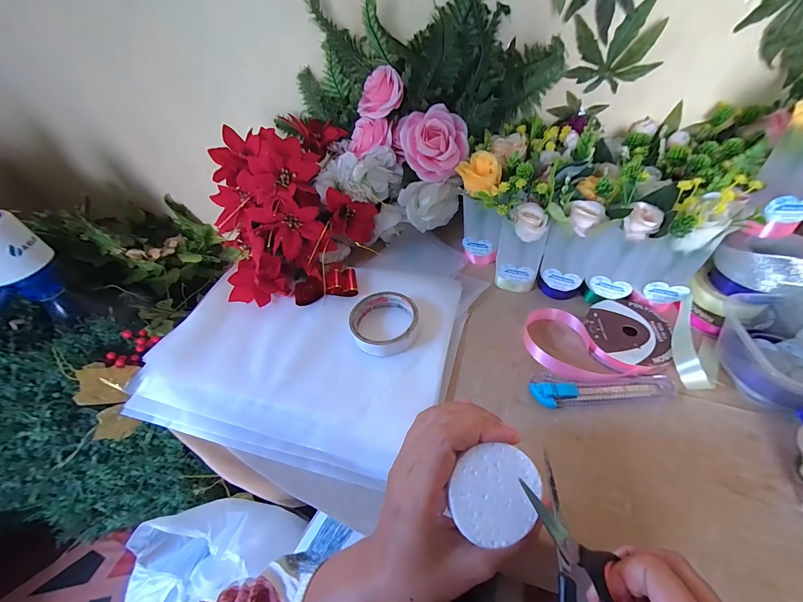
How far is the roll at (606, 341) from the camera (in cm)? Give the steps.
Edges: (526, 350), (671, 333)
Physical size ~ 17.0 cm
Apparent size = sqrt((671 - 526)**2 + (350 - 333)**2) = 146 px
Focal length ~ 340 px
Depth = focal length * physical size / apparent size = 340 * 17.0 / 146 = 39.6 cm
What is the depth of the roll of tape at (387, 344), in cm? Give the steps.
Edges: (348, 323), (418, 323)
Physical size ~ 8.8 cm
Apparent size = 418 - 348 = 70 px
Depth = focal length * physical size / apparent size = 340 * 8.8 / 70 = 42.7 cm
